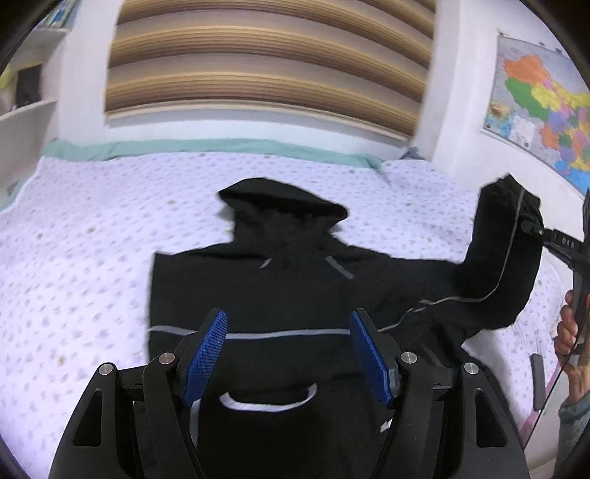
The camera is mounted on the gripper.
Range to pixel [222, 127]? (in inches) 30.5 in
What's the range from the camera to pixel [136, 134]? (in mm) 669 mm
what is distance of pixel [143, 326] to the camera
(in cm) 25.8 cm
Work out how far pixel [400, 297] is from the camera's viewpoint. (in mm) 367 mm
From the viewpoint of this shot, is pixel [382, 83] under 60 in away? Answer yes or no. Yes
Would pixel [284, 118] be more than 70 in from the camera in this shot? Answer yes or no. No
